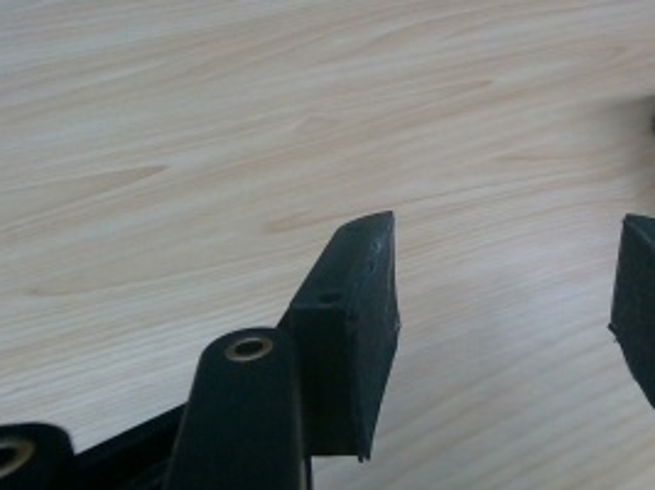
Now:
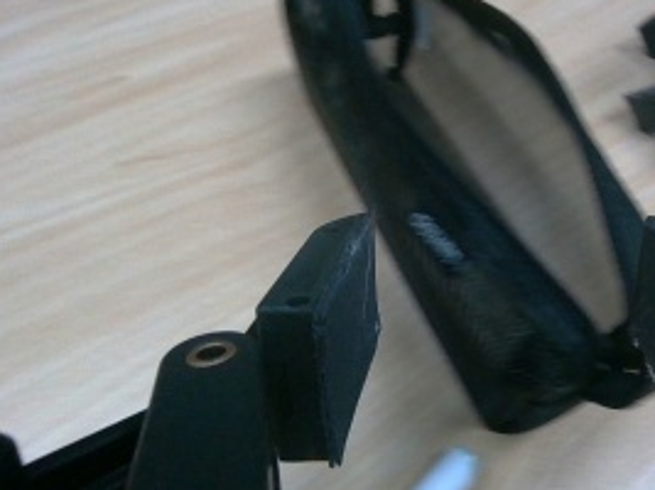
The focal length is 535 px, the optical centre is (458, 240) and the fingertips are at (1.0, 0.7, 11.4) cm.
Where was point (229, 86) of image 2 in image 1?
[580, 105]
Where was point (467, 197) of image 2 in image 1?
out of view
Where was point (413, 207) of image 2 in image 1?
out of view
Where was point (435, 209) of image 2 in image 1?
out of view
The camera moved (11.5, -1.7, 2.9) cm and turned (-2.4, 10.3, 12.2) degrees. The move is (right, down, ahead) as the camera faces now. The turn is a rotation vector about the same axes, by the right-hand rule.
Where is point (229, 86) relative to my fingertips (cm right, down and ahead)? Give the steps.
Match in image 1: (580, 105)
Lens distortion: small
With the camera's turn undone = (580, 105) rotated by (2.4, -10.3, -12.2) degrees = (450, 71)
Parallax in x = 450 - 229 = 221 px
Pixels from centre = 450 - 458 = -8 px
Depth = (focal length · move right - pixels from centre · move ahead) / parallax = (535 · 11.5 - (-8) · 2.9) / 221 = (6152.5 - (-23.2)) / 221 = 6175.7 / 221 = 27.9 cm
Right of the camera ≈ -12.1 cm
Down from the camera ≈ -8.1 cm
Offset = (right, down, depth) - fingertips = (-12.1, -8.1, 27.9) - (1.0, 0.7, 11.4) = (-13.1, -8.8, 16.5) cm
Between the fingers? no
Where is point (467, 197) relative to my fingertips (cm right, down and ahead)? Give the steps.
Match in image 1: out of view, so can't triangulate
Depth by eye ≈ 16.6 cm
Right of the camera = (x - centre x) · depth / focal length = (467 - 458) · 16.6 / 535 = 0.3 cm
Down from the camera = (y - centre y) · depth / focal length = (197 - 240) · 16.6 / 535 = -1.3 cm
Offset = (right, down, depth) - fingertips = (0.3, -1.3, 16.6) - (1.0, 0.7, 11.4) = (-0.7, -2.0, 5.2) cm
Between the fingers? no
